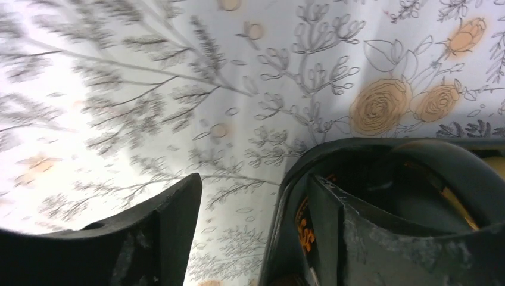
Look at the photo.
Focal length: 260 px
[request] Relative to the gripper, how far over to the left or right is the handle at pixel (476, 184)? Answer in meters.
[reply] Right 0.08 meters.
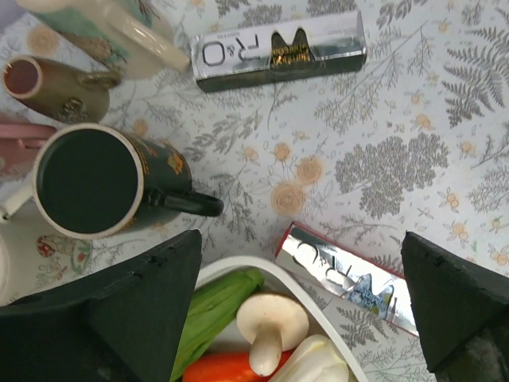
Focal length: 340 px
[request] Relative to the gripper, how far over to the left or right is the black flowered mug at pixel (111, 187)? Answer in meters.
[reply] Left 0.16 meters.
